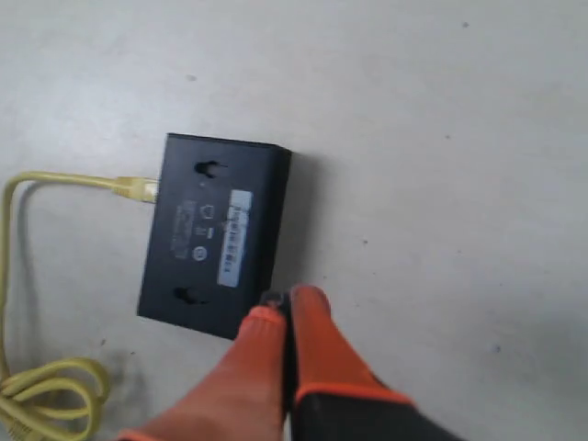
Input: Estimate depth: the point at (519,106). I need it in m. Roughly is fine. Use a full sentence.
Output: The z-distance from the camera to the point at (519,106) is 0.17 meters.
Input: Please determine how far apart the point at (495,14) and the point at (519,106) are. I need it in m. Roughly is fine. Use a full sentence.
Output: The estimated distance from the point at (519,106) to the point at (495,14) is 0.04 meters.
Input: Quick one: how much further out is the point at (119,164) than the point at (495,14) (m)? Roughly is fine. Use a full sentence.
Output: How much farther the point at (119,164) is than the point at (495,14) from the camera: 0.06 meters.
Input: Checking: how far is the point at (293,323) from my camera right now (m)? Roughly is fine. Use a full sentence.
Output: The distance from the camera to the point at (293,323) is 0.10 meters.
Input: What's the camera's distance to the point at (166,142) (m)? Roughly is fine. Tell me briefly.
Output: The point at (166,142) sits 0.20 meters from the camera.
Input: What is the true 3D distance from the point at (297,254) to the point at (138,272) (m)? Roughly is fine. Use a full sentence.
Output: Measured point to point, the point at (297,254) and the point at (138,272) are 0.09 meters apart.
Input: Guess how far the point at (138,272) is from the lens. I need it in m. Roughly is fine. Use a full sentence.
Output: The camera is separated from the point at (138,272) by 0.23 meters.
